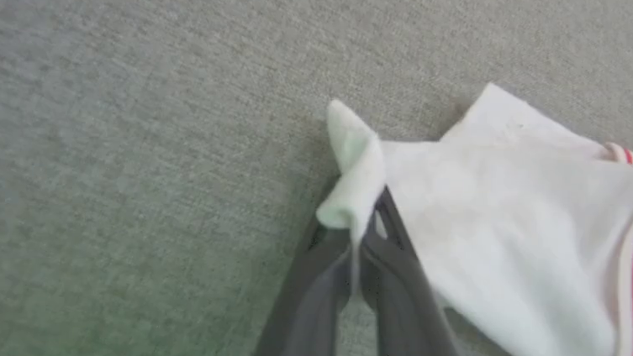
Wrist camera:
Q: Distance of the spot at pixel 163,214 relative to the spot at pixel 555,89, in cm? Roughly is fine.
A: Around 15 cm
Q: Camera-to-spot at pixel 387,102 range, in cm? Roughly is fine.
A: Around 13 cm
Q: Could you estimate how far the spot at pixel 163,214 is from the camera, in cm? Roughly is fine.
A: Around 10 cm
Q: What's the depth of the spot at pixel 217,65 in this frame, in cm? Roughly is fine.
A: Around 11 cm
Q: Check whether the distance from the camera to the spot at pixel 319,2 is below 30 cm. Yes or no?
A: Yes
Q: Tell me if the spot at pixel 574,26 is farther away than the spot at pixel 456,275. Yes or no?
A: Yes
